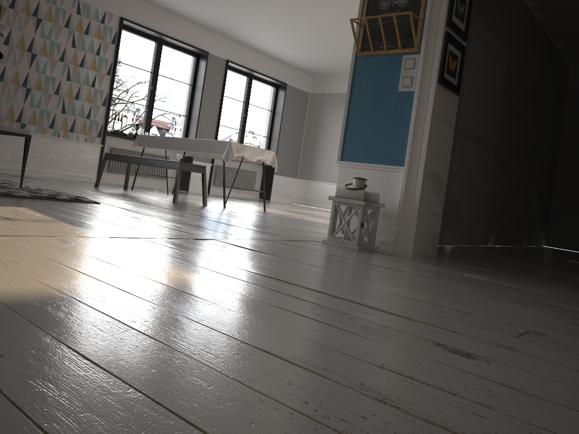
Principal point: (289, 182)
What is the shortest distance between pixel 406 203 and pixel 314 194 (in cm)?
796

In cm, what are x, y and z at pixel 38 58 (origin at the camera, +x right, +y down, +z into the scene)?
(-349, -173, 697)

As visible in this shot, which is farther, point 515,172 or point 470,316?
point 515,172

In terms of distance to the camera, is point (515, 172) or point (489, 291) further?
point (515, 172)

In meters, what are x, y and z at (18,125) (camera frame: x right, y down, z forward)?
(-3.71, -0.78, 6.86)

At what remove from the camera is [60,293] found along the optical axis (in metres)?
1.22

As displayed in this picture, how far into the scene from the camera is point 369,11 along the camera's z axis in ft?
12.3

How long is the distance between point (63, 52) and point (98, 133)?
128cm

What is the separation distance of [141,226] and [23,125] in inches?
199

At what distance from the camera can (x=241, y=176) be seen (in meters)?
10.5

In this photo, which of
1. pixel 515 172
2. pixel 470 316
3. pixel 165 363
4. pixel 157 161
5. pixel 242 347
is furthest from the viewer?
pixel 515 172

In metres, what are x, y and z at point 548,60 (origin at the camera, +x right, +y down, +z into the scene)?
(3.71, -1.76, 7.18)

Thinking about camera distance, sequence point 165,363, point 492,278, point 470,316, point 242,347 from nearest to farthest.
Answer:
1. point 165,363
2. point 242,347
3. point 470,316
4. point 492,278

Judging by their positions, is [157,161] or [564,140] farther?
[564,140]

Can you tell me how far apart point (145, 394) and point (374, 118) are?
123 inches

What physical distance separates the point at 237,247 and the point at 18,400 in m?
1.92

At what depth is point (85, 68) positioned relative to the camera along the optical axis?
749 centimetres

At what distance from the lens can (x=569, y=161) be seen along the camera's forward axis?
8.19 m

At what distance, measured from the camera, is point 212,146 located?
19.7ft

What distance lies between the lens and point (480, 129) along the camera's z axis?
5338 millimetres

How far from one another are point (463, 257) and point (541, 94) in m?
4.35

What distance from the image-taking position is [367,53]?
372cm

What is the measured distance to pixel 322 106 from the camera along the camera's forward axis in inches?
451
